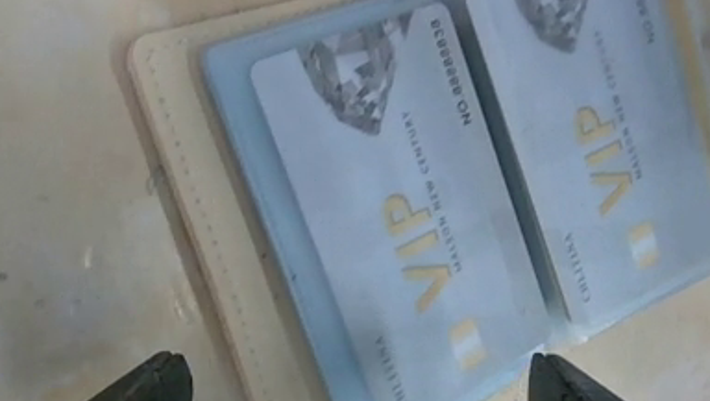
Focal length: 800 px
> How far does the spot at <618, 97> sit from the spot at <418, 165>?
A) 12.3 centimeters
B) 5.8 centimeters
B)
> Which sits closer to the camera, the spot at <365, 63> or the spot at <651, 359>, in this frame?
A) the spot at <651, 359>
B) the spot at <365, 63>
B)
> Checking: how far is the spot at <618, 97> from my camera right now?
A) 44.1 centimeters
B) 20.2 centimeters
B)
> What is the distance between the camera and the spot at <653, 80>?
A) 13.7 centimeters
B) 6.1 centimeters
C) 20.6 centimeters
D) 9.1 centimeters
C)
> Could you work out the distance between the spot at <636, 145> and the spot at <653, 80> in centimeters?
1.7 centimeters
> From where this photo was taken, how far away is the spot at <601, 106>?
A) 13.3 centimeters
B) 19.9 centimeters
C) 29.8 centimeters
D) 44.5 centimeters
B)
> Measure how far the spot at <651, 359> and the spot at <365, 63> are from each other.
A) 12.6 centimeters
B) 5.7 centimeters
C) 8.5 centimeters
D) 18.8 centimeters
A)
